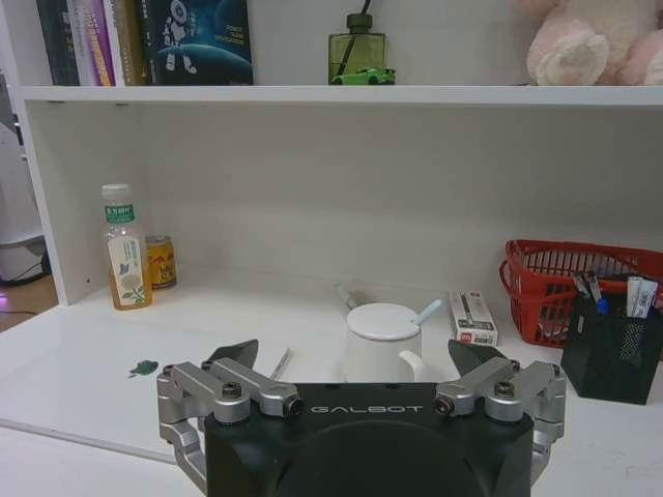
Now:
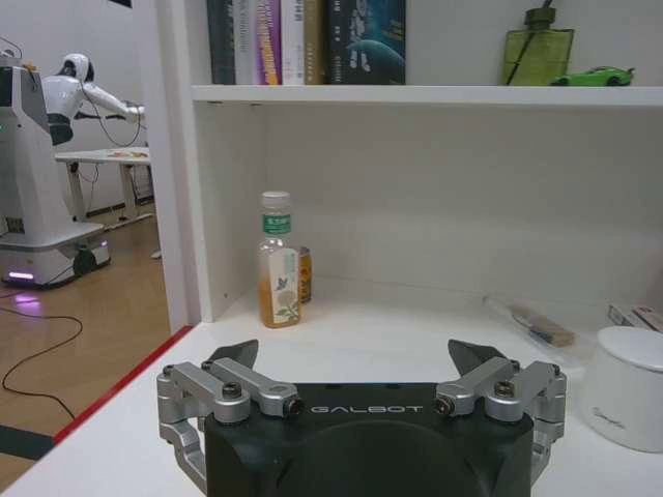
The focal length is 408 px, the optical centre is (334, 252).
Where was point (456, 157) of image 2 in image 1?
[307, 153]
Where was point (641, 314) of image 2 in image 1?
[470, 298]
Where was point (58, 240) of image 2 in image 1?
[23, 237]
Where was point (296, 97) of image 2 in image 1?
[106, 98]
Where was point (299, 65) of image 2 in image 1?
[121, 68]
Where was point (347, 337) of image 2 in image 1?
[185, 318]
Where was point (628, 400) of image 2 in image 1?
[359, 367]
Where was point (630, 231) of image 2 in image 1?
[465, 221]
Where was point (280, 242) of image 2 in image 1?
[123, 231]
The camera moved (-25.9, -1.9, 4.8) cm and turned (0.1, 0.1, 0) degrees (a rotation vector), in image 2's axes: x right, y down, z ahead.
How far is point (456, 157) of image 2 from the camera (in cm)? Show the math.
Same point in image 1: (307, 153)
Lens distortion: small
Corrected for the turn = (307, 153) rotated by (-0.1, -0.1, 0) degrees = (306, 154)
Disparity in x = 306 − 456 = -150 px
Pixels from centre = 306 − 334 = -28 px
Depth = (focal length × move right − pixels from centre × move ahead) ÷ disparity = (408 × (-25.9) − (-28) × 4.8) ÷ (-150) = (-10567.2 − (-134.4)) ÷ (-150) = -10432.8 ÷ (-150) = 69.6 cm
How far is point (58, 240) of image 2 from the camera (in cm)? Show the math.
Same point in image 1: (23, 237)
Lens distortion: small
Corrected for the turn = (23, 237) rotated by (-0.1, -0.1, 0) degrees = (22, 238)
Disparity in x = 22 − 58 = -36 px
Pixels from centre = 22 − 334 = -312 px
Depth = (focal length × move right − pixels from centre × move ahead) ÷ disparity = (408 × (-25.9) − (-312) × 4.8) ÷ (-36) = (-10567.2 − (-1497.6)) ÷ (-36) = -9069.6 ÷ (-36) = 251.9 cm
